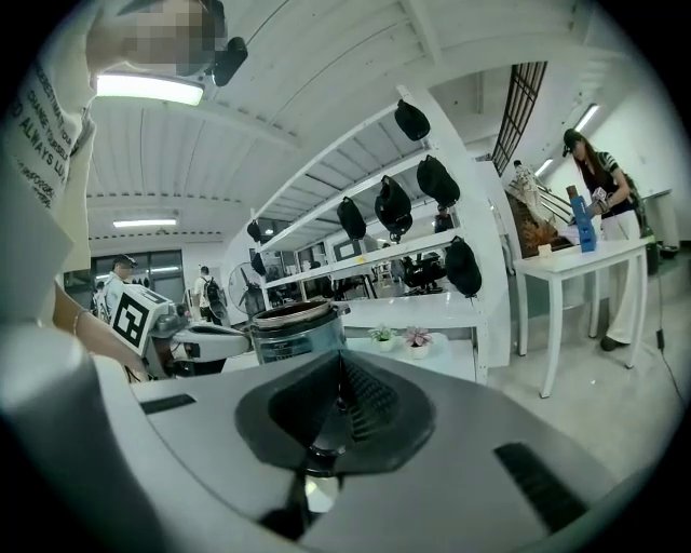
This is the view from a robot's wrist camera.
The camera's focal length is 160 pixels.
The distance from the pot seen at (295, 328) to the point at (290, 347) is 4 cm.
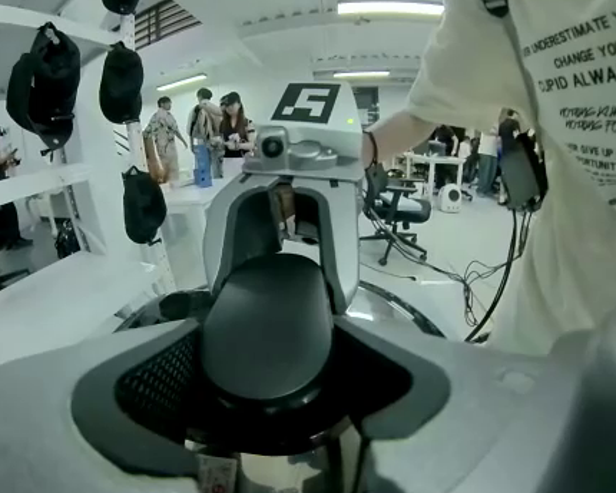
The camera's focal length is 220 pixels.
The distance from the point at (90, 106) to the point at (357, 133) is 121 cm.
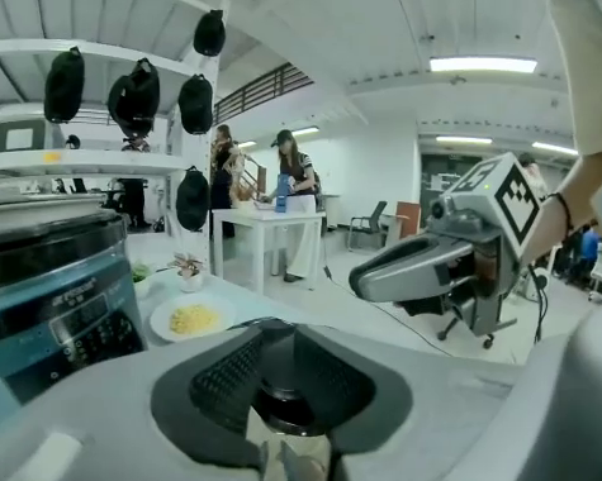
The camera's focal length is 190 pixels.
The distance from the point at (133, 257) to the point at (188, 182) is 41 cm.
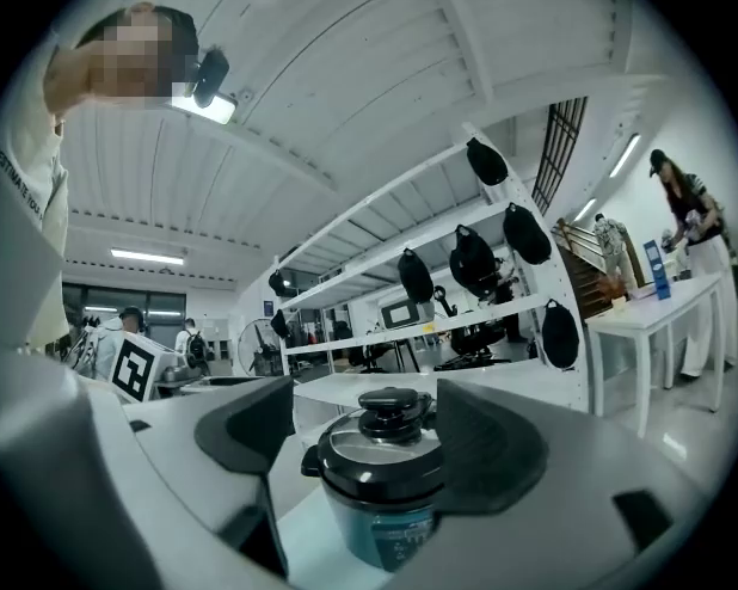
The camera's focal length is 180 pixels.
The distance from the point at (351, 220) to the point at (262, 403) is 135 cm.
